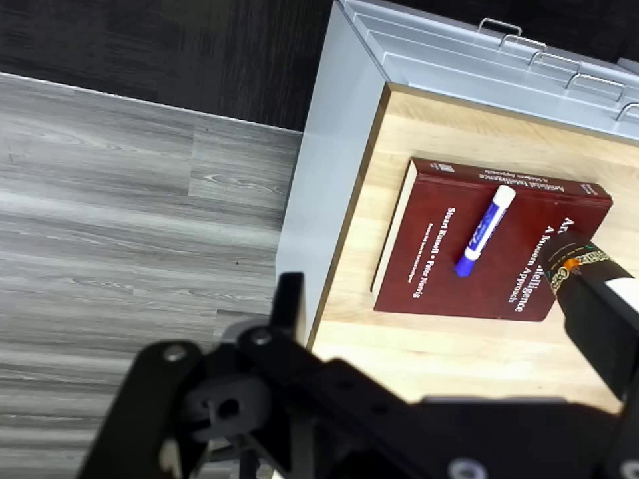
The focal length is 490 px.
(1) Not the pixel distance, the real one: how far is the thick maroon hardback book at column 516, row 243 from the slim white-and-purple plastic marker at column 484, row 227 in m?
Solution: 0.064 metres.
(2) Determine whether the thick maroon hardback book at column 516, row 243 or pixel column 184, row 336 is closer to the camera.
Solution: The thick maroon hardback book at column 516, row 243.
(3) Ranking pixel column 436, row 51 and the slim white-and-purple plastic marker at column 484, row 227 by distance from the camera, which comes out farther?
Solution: Pixel column 436, row 51.
